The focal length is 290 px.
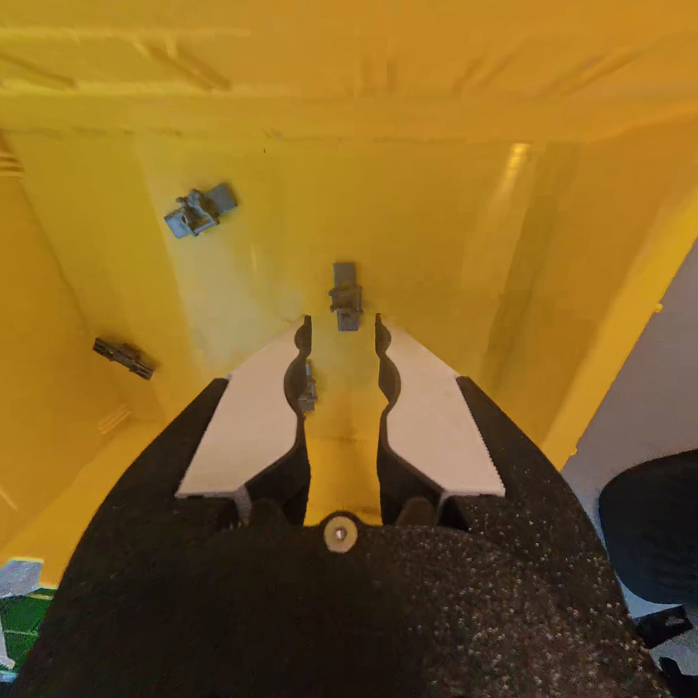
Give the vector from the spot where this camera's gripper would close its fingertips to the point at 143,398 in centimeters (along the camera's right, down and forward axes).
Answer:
(-15.2, 5.1, 6.3)

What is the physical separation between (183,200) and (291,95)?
8.4 cm

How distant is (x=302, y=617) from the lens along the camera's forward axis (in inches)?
1.68

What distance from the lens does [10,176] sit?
145 millimetres

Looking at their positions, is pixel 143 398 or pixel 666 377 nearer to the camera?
pixel 666 377

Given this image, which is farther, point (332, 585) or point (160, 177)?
point (160, 177)

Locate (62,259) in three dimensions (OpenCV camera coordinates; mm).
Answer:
(-164, -51, 168)

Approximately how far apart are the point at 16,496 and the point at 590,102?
0.310m

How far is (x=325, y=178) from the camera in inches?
5.39

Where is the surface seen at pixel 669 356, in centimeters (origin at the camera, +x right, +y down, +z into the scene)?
(18.3, 0.4, 16.7)

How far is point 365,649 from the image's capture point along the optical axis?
4.0 cm

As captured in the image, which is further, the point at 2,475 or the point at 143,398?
the point at 143,398

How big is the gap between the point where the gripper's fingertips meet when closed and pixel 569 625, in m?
0.127

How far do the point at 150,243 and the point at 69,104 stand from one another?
6.5 centimetres

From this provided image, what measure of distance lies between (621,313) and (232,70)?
14.4cm

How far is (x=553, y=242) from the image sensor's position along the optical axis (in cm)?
13.4

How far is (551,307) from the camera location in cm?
13.5

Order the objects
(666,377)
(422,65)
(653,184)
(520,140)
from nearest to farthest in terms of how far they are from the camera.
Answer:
(422,65)
(653,184)
(520,140)
(666,377)

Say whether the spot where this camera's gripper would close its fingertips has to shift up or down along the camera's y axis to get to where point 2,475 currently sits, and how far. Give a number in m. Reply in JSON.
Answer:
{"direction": "down", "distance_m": 0.083}

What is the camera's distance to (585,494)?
0.228 meters

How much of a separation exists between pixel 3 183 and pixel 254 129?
0.133 m

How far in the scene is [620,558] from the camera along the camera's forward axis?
0.781 ft

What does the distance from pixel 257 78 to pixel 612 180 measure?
0.404ft

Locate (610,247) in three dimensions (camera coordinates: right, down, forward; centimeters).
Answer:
(9.6, -3.7, 10.7)

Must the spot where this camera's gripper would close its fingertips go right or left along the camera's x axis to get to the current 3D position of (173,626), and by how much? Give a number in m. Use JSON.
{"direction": "left", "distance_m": 0.025}

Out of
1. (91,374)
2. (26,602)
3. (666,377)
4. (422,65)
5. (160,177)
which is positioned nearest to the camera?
(422,65)

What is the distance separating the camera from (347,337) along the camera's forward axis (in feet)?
0.580
